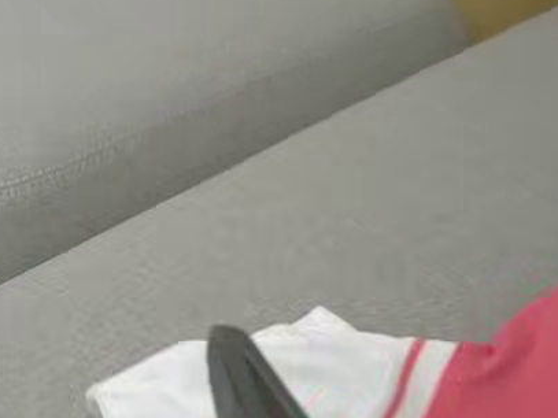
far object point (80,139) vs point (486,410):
point (80,139)
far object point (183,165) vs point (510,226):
point (183,165)
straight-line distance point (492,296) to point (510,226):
52 millimeters
